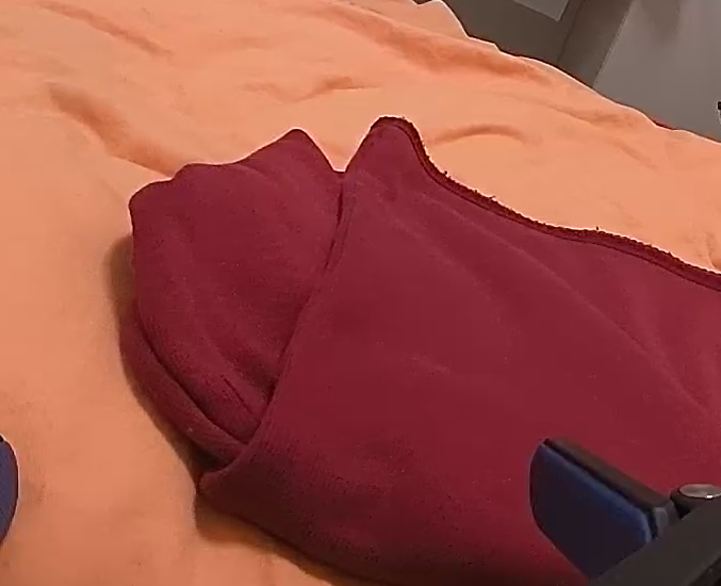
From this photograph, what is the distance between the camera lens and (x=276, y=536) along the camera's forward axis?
0.167m

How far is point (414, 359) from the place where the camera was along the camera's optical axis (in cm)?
21.9

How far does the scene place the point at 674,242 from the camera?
499mm

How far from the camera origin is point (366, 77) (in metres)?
0.550

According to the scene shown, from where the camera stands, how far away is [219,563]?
153mm

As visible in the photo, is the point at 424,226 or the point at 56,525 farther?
the point at 424,226

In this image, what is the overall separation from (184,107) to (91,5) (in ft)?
0.427

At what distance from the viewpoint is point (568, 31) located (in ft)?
7.250

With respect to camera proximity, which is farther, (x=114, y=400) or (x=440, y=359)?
(x=440, y=359)

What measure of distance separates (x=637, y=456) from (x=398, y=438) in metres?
0.086

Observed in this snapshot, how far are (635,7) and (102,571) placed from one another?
1.837 metres

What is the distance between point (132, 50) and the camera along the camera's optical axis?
0.449m

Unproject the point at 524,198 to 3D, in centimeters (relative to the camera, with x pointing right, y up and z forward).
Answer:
(9.5, 5.3, 45.2)

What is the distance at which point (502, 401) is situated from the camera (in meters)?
0.222

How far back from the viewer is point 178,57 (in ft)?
1.528

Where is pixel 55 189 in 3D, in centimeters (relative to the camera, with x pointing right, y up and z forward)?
(-9.1, 3.1, 22.6)

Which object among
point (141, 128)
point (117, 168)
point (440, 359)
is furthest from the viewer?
point (141, 128)

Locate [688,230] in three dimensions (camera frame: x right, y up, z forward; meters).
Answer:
(0.230, 0.041, 0.526)

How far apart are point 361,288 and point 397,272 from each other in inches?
0.85

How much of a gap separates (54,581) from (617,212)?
0.433 metres

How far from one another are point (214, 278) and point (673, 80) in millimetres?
1801

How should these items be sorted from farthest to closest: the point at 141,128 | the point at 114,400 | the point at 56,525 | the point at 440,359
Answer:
the point at 141,128 → the point at 440,359 → the point at 114,400 → the point at 56,525

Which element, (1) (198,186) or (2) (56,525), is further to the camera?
(1) (198,186)
